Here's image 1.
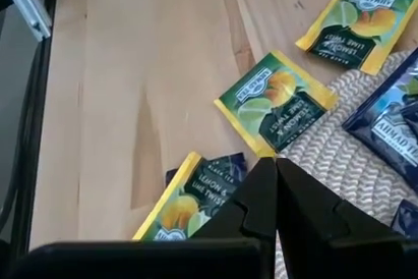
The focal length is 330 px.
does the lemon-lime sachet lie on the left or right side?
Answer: Right.
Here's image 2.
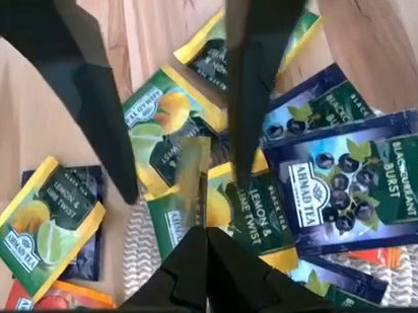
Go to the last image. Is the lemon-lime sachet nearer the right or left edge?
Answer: Left.
